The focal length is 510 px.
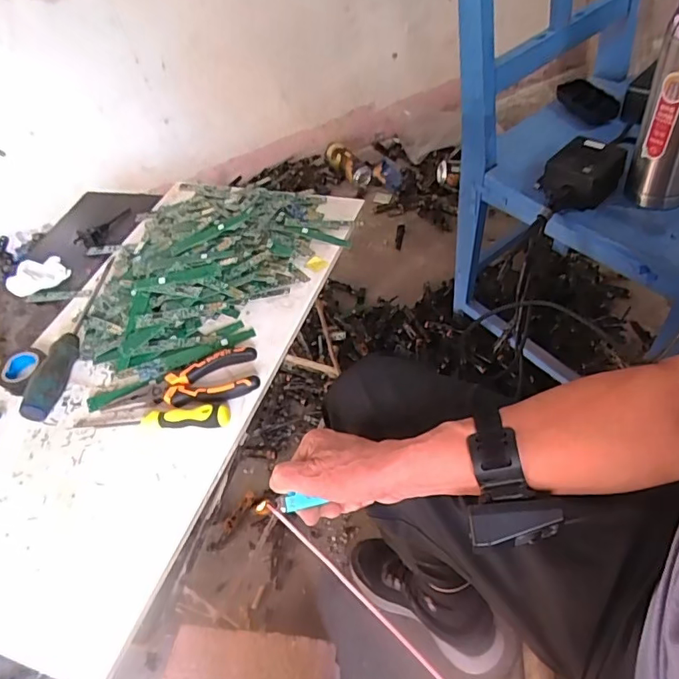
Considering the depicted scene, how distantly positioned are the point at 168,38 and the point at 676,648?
1290 mm

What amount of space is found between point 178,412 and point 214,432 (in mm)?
39

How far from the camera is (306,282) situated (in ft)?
1.993

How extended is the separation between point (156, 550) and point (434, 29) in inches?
46.24

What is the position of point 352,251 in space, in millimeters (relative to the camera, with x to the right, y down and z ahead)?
(35, -196, 1211)

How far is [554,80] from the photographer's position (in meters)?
1.275

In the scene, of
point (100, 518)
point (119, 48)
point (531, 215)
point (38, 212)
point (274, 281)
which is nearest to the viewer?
point (100, 518)

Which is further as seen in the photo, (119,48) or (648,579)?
(119,48)

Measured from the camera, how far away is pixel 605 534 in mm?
361

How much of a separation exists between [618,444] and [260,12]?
1119 millimetres

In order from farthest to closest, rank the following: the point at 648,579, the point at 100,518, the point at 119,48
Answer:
the point at 119,48 → the point at 100,518 → the point at 648,579

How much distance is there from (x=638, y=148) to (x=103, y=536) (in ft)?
2.267

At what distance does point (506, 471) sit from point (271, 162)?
46.84 inches

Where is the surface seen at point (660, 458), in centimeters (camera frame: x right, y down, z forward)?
(22.0, 8.2, 32.9)

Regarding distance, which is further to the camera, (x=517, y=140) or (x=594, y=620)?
(x=517, y=140)

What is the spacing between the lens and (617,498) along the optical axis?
0.358 m

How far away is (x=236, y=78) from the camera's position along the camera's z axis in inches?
48.20

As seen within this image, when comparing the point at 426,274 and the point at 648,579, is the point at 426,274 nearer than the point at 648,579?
No

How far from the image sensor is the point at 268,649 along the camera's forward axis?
663mm

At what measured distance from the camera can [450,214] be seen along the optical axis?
1.221 m

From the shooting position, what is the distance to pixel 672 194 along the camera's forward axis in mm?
583

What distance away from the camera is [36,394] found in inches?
20.36

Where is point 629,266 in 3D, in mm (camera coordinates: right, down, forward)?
(343, -84, 593)
